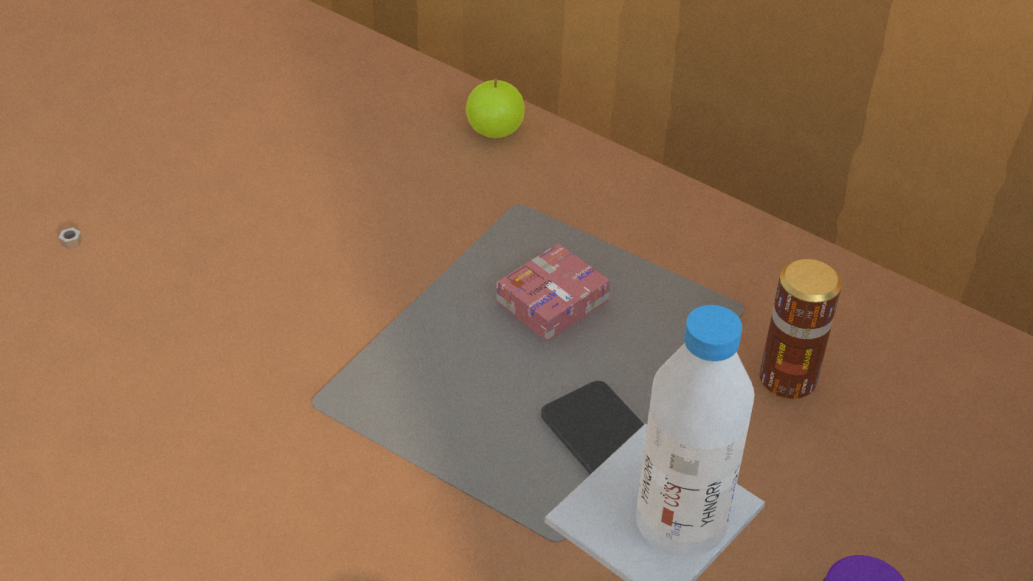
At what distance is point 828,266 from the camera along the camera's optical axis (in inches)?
47.09

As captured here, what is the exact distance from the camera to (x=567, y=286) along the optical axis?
132.1cm

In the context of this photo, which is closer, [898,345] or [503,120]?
[898,345]

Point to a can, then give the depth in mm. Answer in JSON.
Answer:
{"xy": [800, 328], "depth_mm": 1195}

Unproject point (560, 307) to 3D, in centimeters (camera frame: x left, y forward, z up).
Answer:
(-4.2, 130.0, -1.6)

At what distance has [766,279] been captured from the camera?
4.519 ft

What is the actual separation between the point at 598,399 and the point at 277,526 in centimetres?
30.7

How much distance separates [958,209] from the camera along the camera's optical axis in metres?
1.505

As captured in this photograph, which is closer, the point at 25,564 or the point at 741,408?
the point at 741,408

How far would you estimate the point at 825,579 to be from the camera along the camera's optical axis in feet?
3.318

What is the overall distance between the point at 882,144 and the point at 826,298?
16.13 inches

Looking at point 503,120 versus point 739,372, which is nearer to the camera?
point 739,372

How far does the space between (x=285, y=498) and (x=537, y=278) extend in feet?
1.072

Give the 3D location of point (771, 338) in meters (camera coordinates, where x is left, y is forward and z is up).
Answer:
(-0.228, 1.230, -0.043)

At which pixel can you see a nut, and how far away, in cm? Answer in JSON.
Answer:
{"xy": [72, 235], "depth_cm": 140.2}

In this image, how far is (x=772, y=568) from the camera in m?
1.131

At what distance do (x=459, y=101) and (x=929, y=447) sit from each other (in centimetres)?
66.5

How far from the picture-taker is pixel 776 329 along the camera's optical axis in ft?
3.989

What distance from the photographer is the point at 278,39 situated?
1.662 meters
